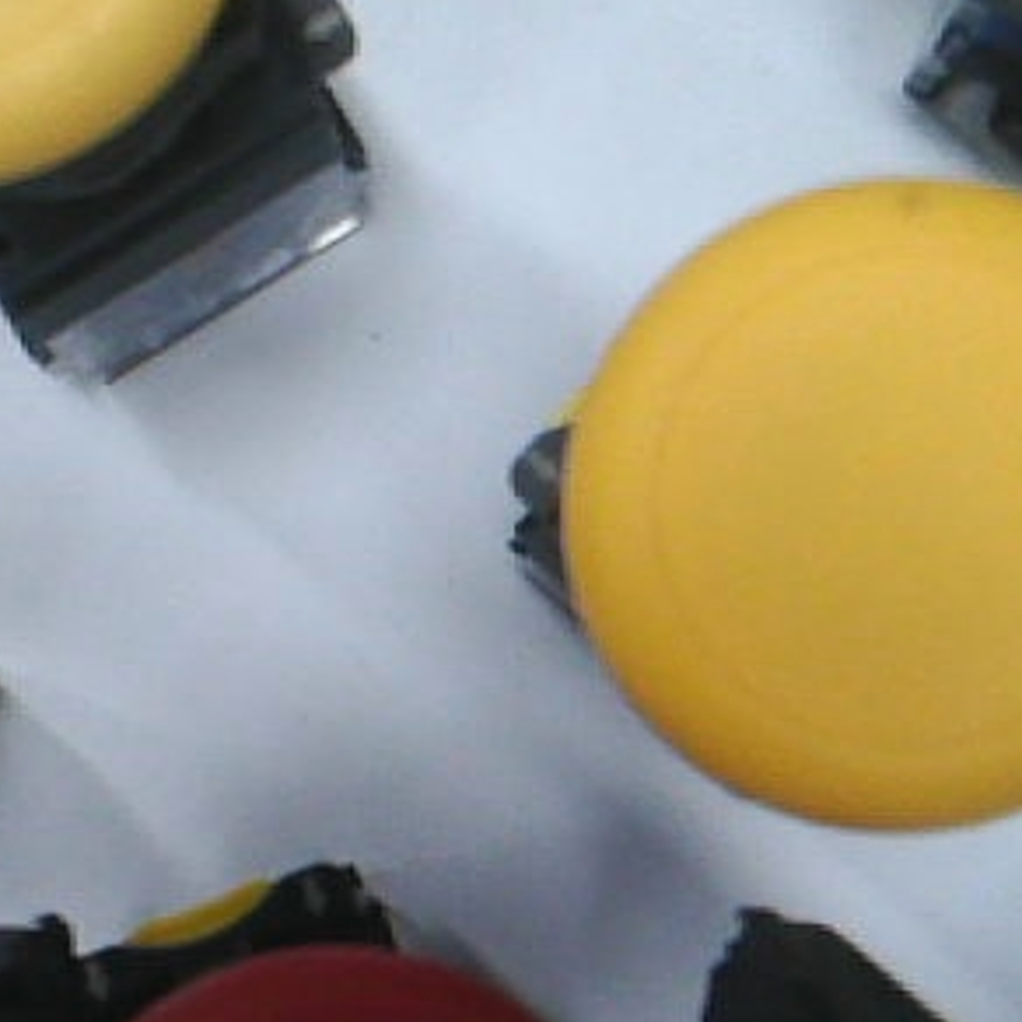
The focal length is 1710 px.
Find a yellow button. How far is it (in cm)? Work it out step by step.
Position in the image: (901, 495)
Edges: (901, 183), (901, 827)
Span in pixels = 827 - 183 = 644 px
Real span ≈ 3.7 cm
Distance from the camera = focal length · real span / span in pixels = 1710 · 3.7 / 644 = 9.8 cm
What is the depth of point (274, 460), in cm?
17.6
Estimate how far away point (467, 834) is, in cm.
17.4
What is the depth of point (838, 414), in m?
0.098
